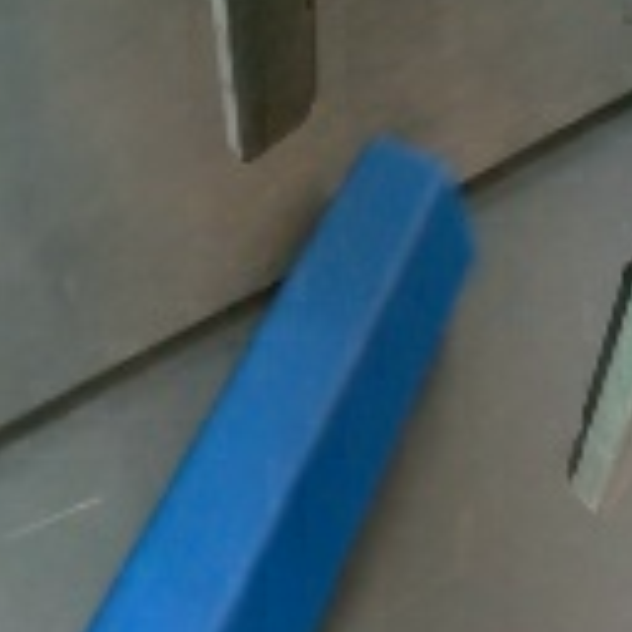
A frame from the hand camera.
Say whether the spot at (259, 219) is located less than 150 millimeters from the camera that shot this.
no
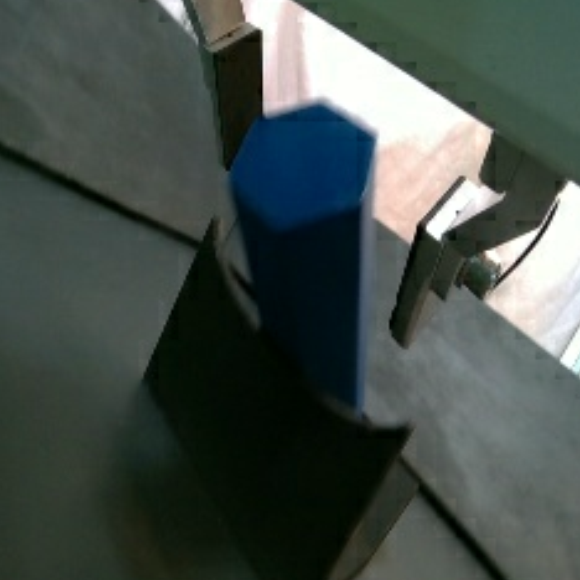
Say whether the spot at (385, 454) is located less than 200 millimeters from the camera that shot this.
yes
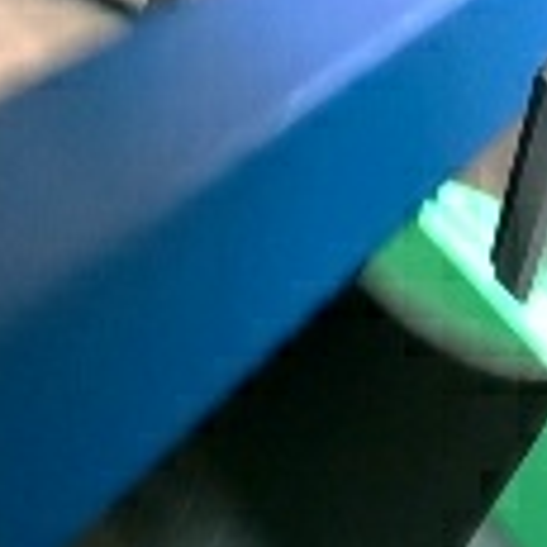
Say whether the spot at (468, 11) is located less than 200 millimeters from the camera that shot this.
yes
